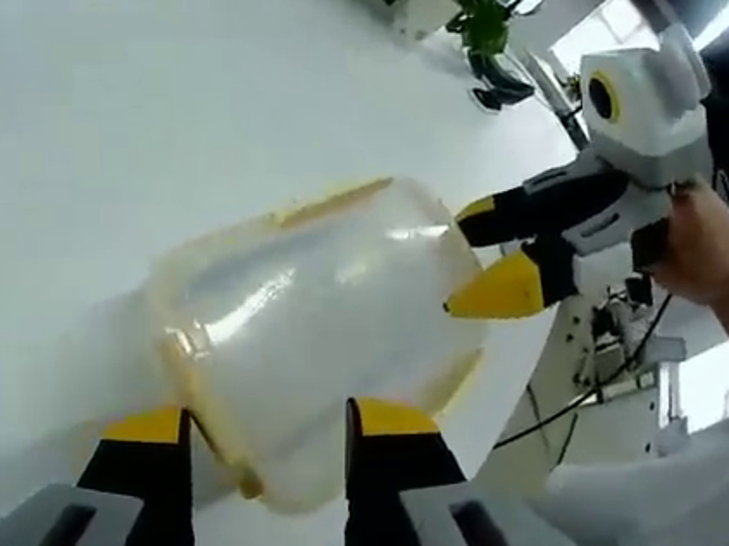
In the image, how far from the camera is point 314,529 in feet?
0.58

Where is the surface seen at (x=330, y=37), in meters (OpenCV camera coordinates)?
(-0.028, -0.271, 0.358)

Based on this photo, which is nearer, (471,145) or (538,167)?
(471,145)

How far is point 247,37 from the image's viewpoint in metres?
0.27

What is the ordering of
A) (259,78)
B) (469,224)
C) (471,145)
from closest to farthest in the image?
(469,224) → (259,78) → (471,145)

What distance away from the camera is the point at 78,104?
156 millimetres

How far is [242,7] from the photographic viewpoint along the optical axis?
0.932 feet

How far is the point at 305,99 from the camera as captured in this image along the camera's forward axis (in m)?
0.29

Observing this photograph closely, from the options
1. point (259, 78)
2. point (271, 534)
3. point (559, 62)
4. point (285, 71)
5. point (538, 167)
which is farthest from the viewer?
point (559, 62)

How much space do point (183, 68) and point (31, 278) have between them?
0.621 ft

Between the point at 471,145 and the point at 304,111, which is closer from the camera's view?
the point at 304,111

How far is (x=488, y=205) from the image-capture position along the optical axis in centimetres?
22.4

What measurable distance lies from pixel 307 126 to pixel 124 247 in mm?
178

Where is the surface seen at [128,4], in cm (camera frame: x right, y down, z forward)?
(-18.9, -22.9, 19.8)

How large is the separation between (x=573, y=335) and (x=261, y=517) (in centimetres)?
311.0

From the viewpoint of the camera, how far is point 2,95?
11.9 centimetres

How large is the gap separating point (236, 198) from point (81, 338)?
12.6 centimetres

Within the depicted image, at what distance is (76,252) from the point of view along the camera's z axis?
14.1 cm

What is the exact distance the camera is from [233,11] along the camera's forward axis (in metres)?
0.28

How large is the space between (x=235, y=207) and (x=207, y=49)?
0.15 m

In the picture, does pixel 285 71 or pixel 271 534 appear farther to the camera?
pixel 285 71

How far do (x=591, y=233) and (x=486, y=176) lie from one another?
0.34m

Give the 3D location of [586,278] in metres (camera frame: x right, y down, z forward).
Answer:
(0.111, 0.006, 0.156)
